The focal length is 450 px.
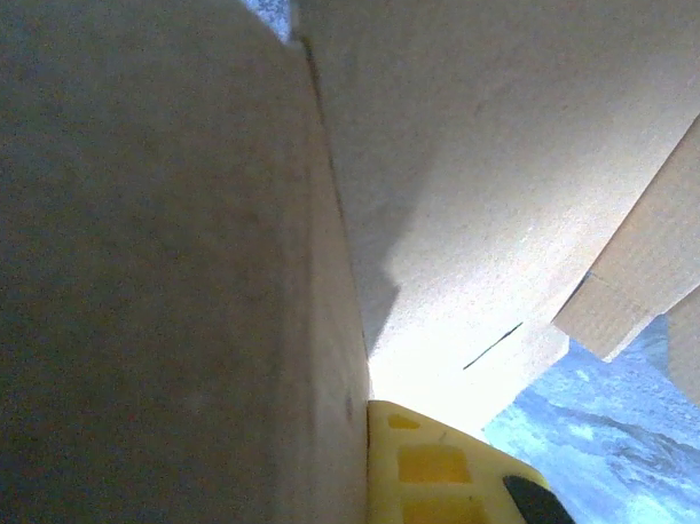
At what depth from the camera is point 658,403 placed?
0.256 meters

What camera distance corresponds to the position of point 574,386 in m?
0.333

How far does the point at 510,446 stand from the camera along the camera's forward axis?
56.8cm

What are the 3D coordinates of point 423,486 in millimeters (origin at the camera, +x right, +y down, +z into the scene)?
(10, 31, 62)

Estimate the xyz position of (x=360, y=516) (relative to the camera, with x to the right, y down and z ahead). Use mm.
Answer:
(1, 33, 58)

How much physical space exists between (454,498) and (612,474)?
0.386 metres

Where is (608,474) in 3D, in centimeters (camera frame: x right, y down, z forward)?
(21.3, 17.5, 36.2)

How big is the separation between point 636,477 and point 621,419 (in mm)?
64

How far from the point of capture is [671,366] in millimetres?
229

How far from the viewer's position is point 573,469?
0.426m

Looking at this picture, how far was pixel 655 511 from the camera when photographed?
329 millimetres

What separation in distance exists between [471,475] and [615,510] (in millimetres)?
433

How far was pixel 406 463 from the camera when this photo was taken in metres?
0.071

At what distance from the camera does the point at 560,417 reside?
1.256 ft

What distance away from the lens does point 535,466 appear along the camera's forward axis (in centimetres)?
51.9
